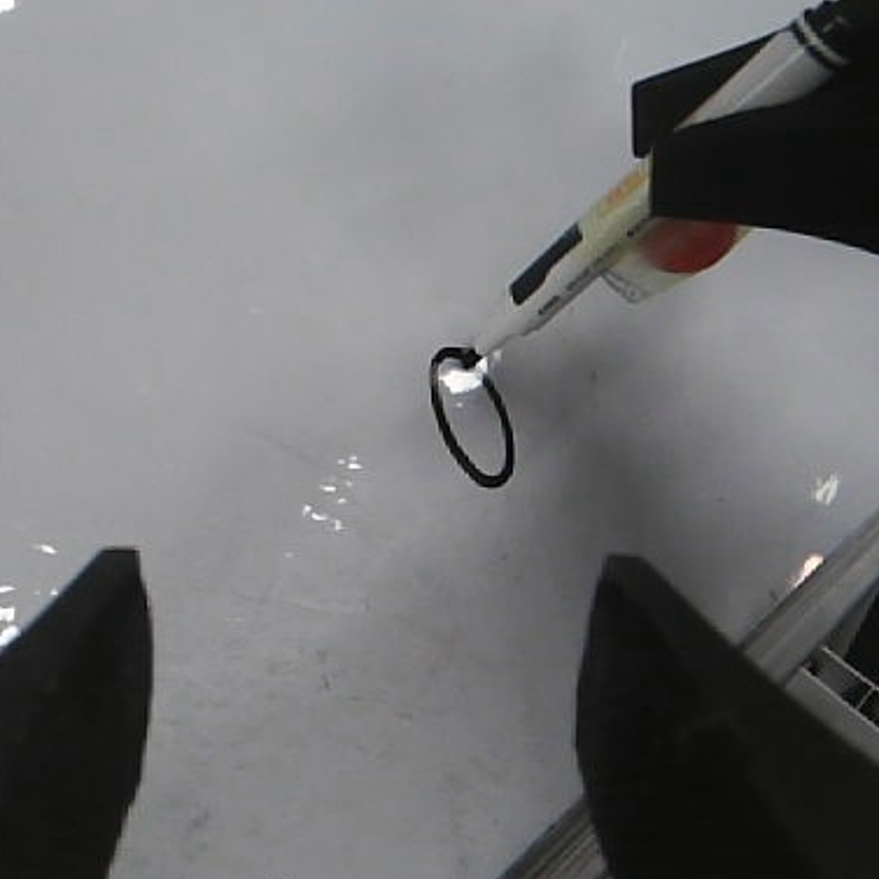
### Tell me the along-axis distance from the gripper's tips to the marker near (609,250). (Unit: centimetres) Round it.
Approximately 19 centimetres

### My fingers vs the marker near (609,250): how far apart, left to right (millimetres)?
63 millimetres to the right

